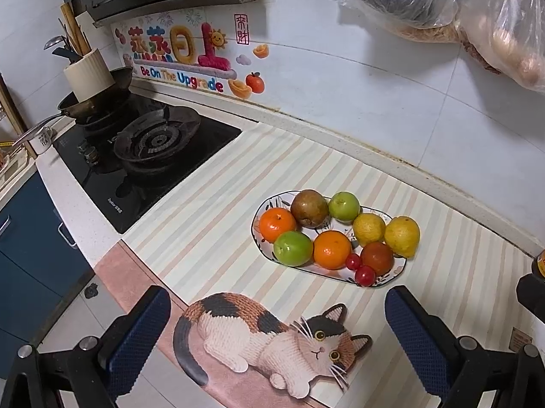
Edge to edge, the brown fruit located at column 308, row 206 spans 6 cm.
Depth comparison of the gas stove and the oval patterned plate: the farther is the gas stove.
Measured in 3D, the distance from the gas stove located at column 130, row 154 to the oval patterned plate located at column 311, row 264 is 52 cm.
